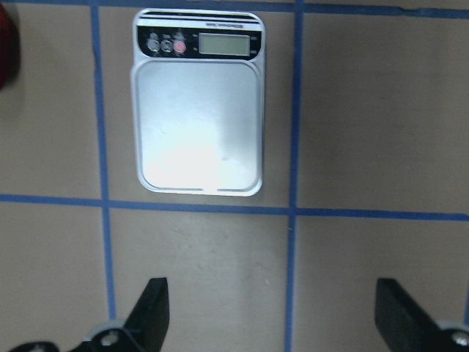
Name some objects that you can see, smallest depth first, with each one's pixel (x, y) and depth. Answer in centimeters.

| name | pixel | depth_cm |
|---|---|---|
| silver digital scale | [198, 76] | 38.8 |
| dark red round object | [5, 25] | 39.1 |

